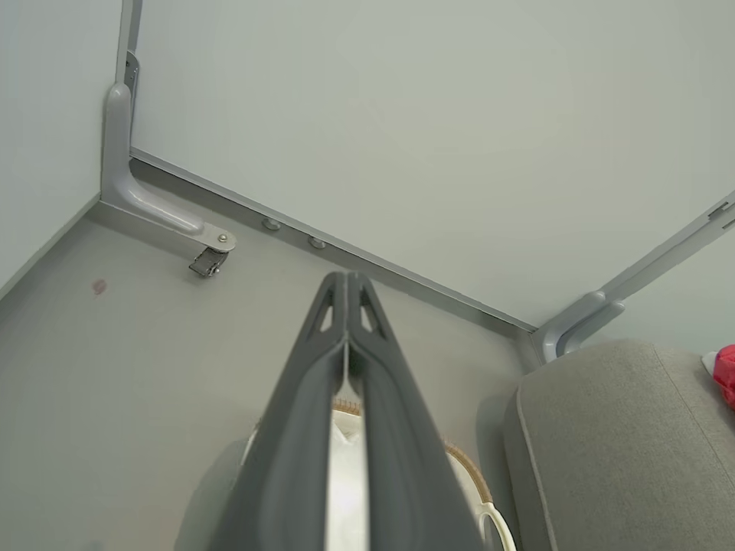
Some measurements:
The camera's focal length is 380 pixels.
Give the depth of pixel (581, 353) relative to the camera. No need to be exact.
61 cm
Does pixel (713, 363) or pixel (556, 285) sit farther from the camera?
Pixel (556, 285)
How distant is pixel (441, 361) from pixel (556, 285)? No need to be exact.
29 cm
Ranking pixel (441, 361) and pixel (236, 88) by distance from the camera, which comes out farther?
Pixel (441, 361)
Identify whichever of pixel (618, 216) and pixel (204, 514) lies farther from the camera.
Pixel (618, 216)
What distance is there between pixel (236, 88) and pixel (204, 514)? No need to be exact.
58 cm
